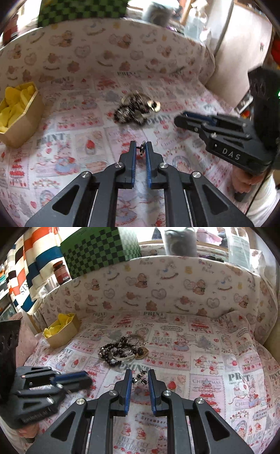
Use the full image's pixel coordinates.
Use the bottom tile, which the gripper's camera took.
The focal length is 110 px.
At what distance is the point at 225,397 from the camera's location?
0.313ft

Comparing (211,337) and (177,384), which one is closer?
(177,384)

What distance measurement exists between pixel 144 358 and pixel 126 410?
0.344ft

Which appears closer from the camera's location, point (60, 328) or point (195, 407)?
point (195, 407)

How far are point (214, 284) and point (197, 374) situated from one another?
0.639 feet

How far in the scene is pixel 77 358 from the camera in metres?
0.190

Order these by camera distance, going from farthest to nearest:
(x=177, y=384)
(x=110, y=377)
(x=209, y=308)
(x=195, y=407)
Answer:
(x=209, y=308) > (x=110, y=377) > (x=177, y=384) > (x=195, y=407)

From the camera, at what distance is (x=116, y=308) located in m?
0.296

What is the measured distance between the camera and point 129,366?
16.3 centimetres

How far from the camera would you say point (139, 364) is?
0.162 m

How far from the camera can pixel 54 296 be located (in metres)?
0.303

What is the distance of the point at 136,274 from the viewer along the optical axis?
0.671 feet

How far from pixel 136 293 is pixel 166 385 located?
216 mm

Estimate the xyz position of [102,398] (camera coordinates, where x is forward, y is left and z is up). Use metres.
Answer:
(0.071, 0.028, -0.041)

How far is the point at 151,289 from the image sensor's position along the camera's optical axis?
226mm

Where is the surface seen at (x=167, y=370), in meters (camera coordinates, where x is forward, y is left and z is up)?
(0.147, -0.040, -0.037)

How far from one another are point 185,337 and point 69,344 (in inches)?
10.25
